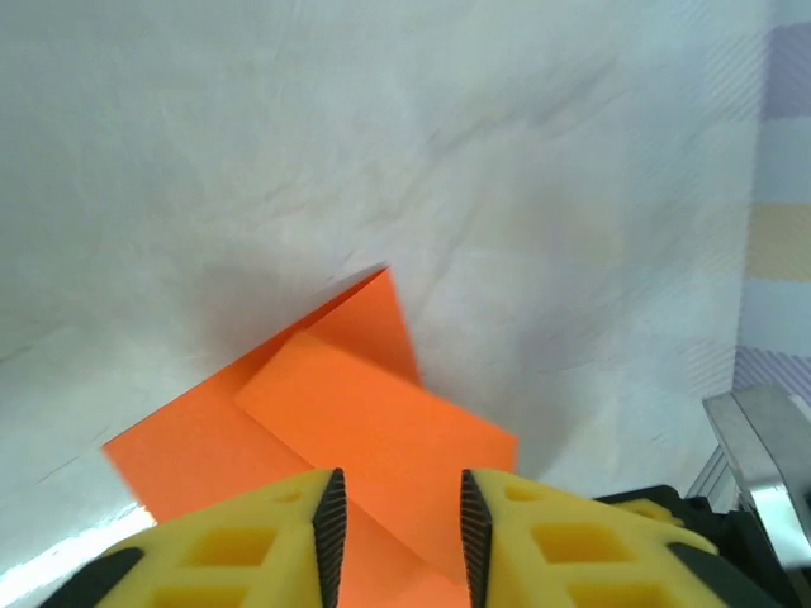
measured fingertip distance to the metal post at x=760, y=443 (mm): 120
